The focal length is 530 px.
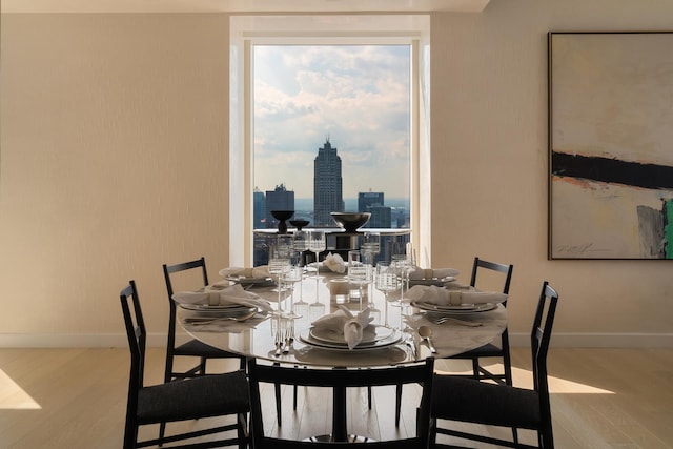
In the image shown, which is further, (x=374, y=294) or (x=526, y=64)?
(x=526, y=64)

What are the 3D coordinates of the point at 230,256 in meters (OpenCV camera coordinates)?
(-0.87, 0.26, 4.31)

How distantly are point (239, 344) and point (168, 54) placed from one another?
3377 mm

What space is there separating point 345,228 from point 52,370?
230 centimetres

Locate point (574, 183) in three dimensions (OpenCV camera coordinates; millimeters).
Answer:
(1897, -327, 4191)

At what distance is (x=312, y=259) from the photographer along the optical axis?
417 cm

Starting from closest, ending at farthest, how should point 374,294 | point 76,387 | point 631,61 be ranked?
point 374,294 < point 76,387 < point 631,61

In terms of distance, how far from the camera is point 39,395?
10.4 ft

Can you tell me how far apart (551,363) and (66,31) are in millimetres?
4566

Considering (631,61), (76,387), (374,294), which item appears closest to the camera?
(374,294)

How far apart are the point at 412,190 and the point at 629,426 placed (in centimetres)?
262

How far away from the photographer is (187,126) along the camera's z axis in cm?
428

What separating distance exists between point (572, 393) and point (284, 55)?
3.66 meters

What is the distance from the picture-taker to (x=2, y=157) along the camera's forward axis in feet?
14.1

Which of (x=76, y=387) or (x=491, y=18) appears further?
(x=491, y=18)

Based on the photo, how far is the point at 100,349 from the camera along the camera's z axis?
13.9 feet

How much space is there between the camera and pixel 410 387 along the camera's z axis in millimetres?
3291

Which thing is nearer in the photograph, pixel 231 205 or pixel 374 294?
pixel 374 294

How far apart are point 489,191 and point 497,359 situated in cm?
131

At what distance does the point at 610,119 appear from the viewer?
4.19 m

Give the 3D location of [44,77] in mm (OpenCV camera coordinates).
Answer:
(-2376, -1199, 4285)

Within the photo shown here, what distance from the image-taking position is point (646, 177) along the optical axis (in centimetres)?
419

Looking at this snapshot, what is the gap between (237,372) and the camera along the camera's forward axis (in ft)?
7.04
